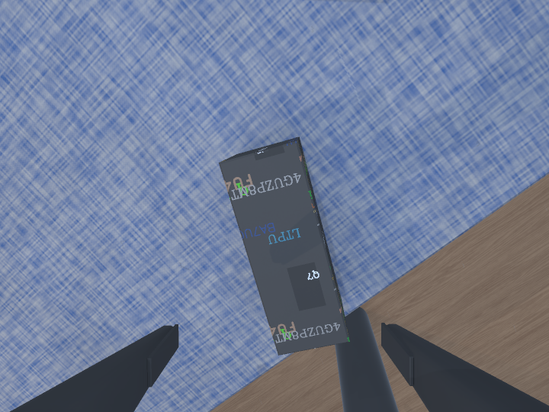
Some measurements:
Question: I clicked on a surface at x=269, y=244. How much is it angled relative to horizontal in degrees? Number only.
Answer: 0

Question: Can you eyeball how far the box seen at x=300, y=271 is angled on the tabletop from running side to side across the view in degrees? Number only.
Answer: 74

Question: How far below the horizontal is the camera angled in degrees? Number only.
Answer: 76

